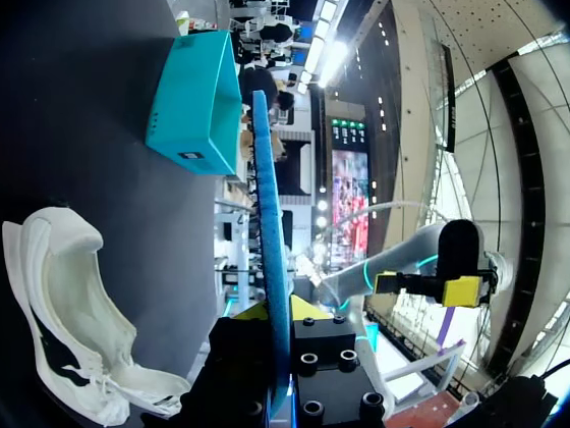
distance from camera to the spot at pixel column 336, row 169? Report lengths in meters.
6.57 metres
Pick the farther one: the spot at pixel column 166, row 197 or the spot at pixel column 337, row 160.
the spot at pixel column 337, row 160
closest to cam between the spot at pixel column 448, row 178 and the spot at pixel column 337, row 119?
the spot at pixel column 448, row 178
